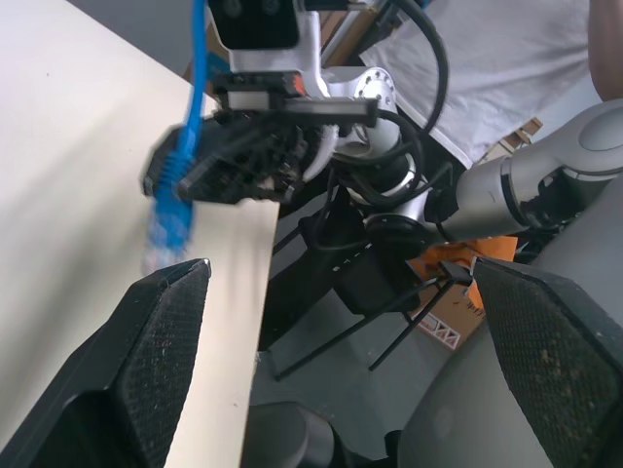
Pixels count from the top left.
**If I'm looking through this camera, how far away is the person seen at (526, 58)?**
Roughly 91.6cm

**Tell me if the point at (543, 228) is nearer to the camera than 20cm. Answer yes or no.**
No

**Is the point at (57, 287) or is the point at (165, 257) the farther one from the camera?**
The point at (57, 287)

